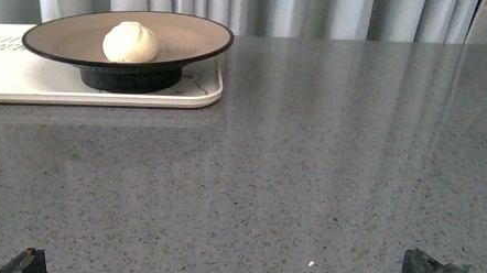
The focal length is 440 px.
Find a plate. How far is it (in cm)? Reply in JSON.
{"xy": [190, 37], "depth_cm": 52.7}
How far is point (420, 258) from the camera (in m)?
0.095
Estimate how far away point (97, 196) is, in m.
0.301
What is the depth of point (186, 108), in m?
0.436
